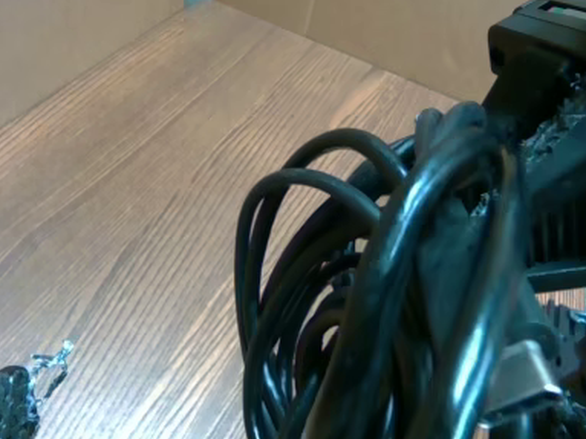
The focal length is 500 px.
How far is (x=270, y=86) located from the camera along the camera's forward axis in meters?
0.849

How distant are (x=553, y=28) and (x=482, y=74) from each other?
2.659 ft

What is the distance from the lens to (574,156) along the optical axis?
0.122 m

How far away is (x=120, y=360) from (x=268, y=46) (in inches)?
25.81

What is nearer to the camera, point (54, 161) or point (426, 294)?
point (426, 294)

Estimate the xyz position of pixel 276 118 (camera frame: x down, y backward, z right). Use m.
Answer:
(-0.161, -0.795, -0.027)

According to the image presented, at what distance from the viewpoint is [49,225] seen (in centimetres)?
57.6

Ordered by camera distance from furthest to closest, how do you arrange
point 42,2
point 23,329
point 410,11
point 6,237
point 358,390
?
point 410,11, point 42,2, point 6,237, point 23,329, point 358,390

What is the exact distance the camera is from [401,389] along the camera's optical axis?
84mm

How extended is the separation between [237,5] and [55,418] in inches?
33.08

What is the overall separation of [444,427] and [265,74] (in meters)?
0.856

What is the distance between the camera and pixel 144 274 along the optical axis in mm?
559

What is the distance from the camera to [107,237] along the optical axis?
581 mm

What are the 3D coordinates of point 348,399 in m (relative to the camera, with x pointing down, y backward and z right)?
(0.030, -0.082, 0.009)

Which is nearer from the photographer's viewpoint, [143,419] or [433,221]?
[433,221]

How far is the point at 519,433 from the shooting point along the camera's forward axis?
8.1 cm

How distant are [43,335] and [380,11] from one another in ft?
2.478

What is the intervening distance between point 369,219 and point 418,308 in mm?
24

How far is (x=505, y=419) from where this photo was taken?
80mm

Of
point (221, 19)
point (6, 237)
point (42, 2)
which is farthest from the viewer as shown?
point (221, 19)

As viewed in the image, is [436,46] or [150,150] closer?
[150,150]

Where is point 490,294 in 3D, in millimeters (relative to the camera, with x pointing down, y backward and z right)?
(11, -75, 30)

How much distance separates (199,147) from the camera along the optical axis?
715mm
